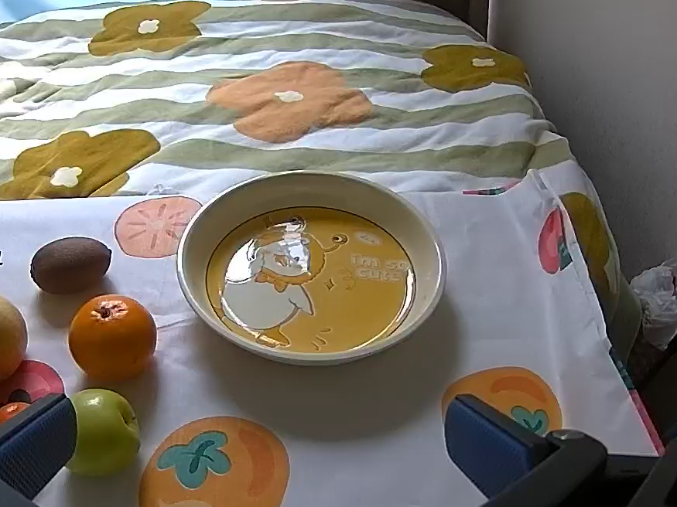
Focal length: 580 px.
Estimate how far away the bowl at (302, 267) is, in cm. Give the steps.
Real span ≈ 20.0 cm
Opposite edges: (177, 268), (445, 268)
Apparent span = 445 - 177 = 268 px
Depth = focal length · real span / apparent span = 580 · 20.0 / 268 = 43.3 cm
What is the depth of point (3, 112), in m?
1.061
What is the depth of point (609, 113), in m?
0.967
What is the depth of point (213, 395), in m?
0.387
